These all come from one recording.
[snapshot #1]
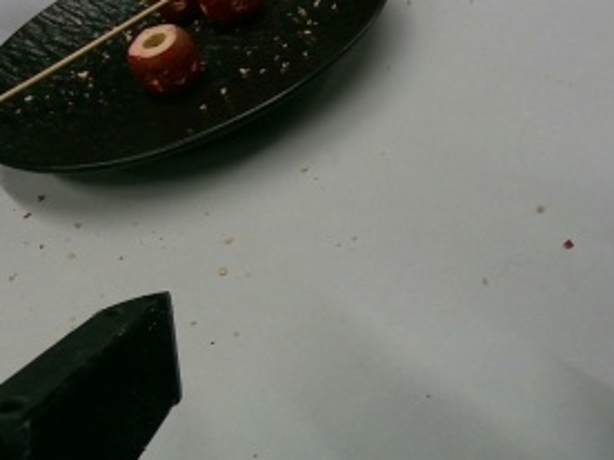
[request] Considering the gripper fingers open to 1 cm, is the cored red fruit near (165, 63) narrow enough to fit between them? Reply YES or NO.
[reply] NO
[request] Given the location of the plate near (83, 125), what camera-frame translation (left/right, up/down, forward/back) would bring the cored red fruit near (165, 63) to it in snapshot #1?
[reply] 3.8 cm to the left / 2.5 cm down / 0.5 cm forward
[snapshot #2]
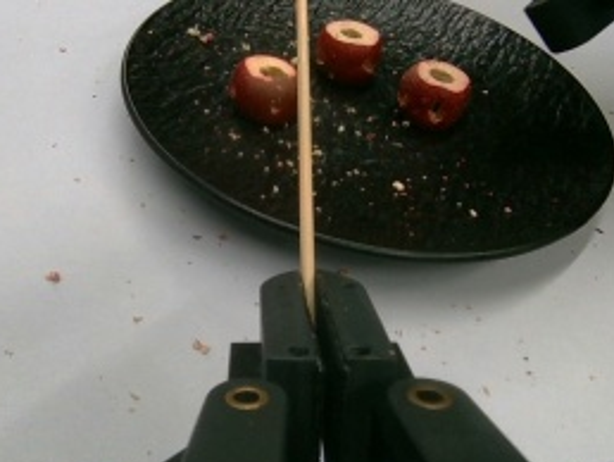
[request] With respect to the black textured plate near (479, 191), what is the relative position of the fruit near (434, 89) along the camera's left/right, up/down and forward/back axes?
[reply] 1.2 cm to the left / 4.5 cm up / 1.4 cm forward
